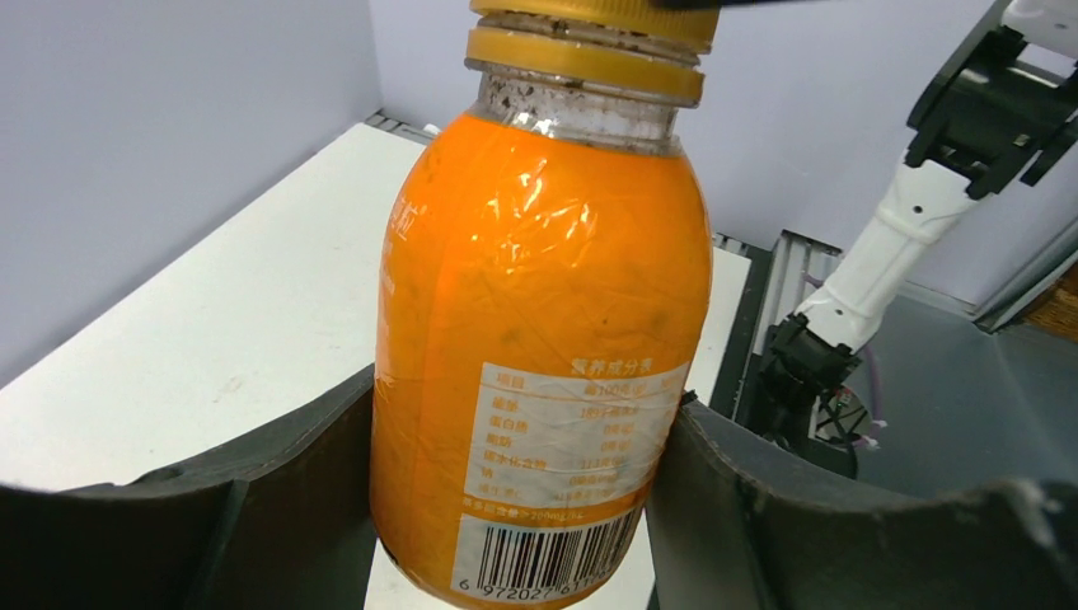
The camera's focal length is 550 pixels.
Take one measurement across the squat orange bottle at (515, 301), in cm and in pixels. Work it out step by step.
Real size ≈ 5.5 cm
Endpoints: (381, 295), (706, 311)
Size in pixels = √((706 - 381)² + (311 - 295)²) = 325 px
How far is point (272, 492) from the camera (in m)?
0.077
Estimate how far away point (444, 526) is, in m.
0.097
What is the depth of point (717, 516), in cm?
8.0
